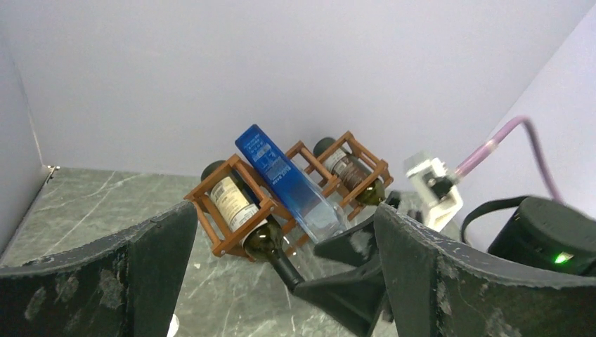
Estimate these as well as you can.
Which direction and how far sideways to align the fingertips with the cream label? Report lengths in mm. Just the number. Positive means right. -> -104
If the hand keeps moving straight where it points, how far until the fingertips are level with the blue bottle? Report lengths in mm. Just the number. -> 242
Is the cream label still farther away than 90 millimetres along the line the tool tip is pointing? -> yes
